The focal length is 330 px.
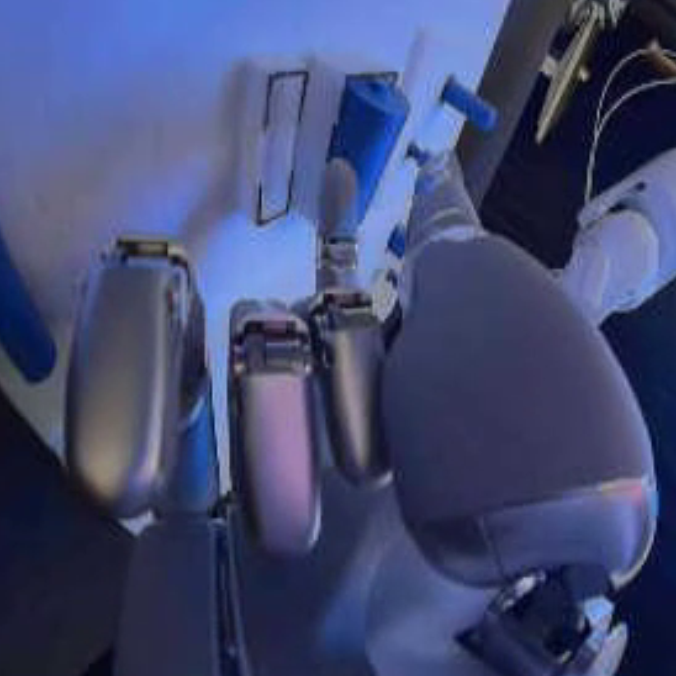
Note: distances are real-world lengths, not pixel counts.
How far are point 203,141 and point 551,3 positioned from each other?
54.0cm

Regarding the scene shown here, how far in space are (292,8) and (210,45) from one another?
34 millimetres

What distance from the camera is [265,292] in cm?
18.9

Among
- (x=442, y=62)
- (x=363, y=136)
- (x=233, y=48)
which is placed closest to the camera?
(x=233, y=48)

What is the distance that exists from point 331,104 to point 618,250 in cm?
31.0

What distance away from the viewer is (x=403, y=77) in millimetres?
168

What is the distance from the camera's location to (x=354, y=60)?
134 mm

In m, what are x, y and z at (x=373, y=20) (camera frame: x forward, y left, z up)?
(0.127, -0.013, 0.120)

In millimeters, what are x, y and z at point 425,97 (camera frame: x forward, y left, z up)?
(202, -59, 136)

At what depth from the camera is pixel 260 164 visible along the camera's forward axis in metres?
0.12

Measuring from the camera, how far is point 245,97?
0.352 ft

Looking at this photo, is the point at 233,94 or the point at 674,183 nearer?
the point at 233,94

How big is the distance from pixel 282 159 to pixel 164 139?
49 mm

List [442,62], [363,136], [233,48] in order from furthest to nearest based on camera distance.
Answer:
[442,62] > [363,136] > [233,48]

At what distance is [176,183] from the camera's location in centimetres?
10.7

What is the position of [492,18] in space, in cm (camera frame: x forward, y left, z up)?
(20.7, -12.7, 22.0)

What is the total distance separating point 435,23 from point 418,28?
0.070 feet

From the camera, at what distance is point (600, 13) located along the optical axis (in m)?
0.82

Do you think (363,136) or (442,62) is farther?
(442,62)

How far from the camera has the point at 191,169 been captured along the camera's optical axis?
0.355 ft

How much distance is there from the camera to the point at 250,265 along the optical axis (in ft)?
0.55

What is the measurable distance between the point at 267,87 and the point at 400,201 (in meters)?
0.19

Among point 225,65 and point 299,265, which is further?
point 299,265
